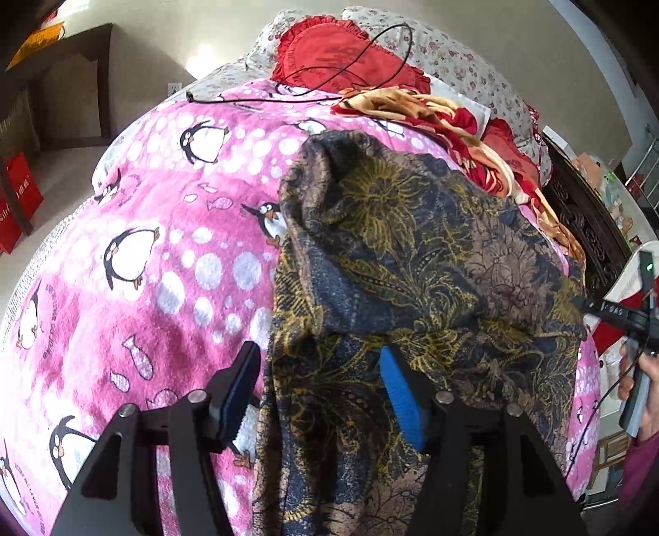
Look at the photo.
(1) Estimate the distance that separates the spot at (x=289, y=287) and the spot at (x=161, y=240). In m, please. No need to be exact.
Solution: 0.09 meters
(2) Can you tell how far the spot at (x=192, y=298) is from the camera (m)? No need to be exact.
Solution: 0.13 meters
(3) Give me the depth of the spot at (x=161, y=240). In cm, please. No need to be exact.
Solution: 14 centimeters
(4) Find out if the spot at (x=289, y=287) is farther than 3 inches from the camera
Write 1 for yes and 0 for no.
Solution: 1
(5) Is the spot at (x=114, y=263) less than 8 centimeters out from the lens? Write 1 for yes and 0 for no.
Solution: 0
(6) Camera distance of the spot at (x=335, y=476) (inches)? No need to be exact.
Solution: 4 inches
